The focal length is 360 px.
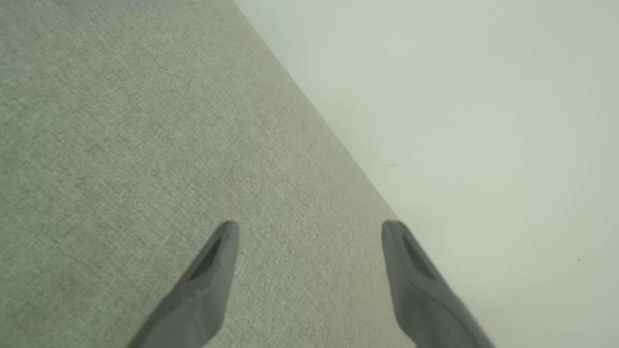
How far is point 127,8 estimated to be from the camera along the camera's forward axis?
0.25 meters

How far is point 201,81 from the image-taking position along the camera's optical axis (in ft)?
0.88

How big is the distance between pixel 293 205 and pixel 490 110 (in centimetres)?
44.0

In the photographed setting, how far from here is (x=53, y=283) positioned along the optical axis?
0.13 meters

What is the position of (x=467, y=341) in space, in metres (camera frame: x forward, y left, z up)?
(0.067, -0.031, -0.033)

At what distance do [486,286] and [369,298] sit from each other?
0.57 metres

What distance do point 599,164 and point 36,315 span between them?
29.62 inches

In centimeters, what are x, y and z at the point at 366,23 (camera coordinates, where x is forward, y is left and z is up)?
(54.7, -8.2, 21.6)

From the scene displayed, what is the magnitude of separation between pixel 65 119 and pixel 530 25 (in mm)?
578

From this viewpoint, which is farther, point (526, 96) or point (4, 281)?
point (526, 96)

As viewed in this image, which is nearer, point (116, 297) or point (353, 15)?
point (116, 297)

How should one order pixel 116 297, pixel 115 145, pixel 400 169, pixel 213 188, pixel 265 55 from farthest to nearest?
pixel 400 169 → pixel 265 55 → pixel 213 188 → pixel 115 145 → pixel 116 297

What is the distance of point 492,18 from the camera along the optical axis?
1.713 ft

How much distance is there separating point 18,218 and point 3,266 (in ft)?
0.07

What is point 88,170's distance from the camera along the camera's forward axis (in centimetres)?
16.6

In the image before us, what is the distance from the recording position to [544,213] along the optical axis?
2.119ft

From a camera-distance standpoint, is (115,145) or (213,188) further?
(213,188)

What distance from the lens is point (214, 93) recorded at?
0.27m

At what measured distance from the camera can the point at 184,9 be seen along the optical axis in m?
0.30

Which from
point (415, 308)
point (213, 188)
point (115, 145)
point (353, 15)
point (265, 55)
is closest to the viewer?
point (415, 308)

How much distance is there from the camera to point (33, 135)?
15.6 cm

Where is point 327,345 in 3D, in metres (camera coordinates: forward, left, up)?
(0.230, -0.012, -0.117)

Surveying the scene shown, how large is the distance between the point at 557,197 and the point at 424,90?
0.32m
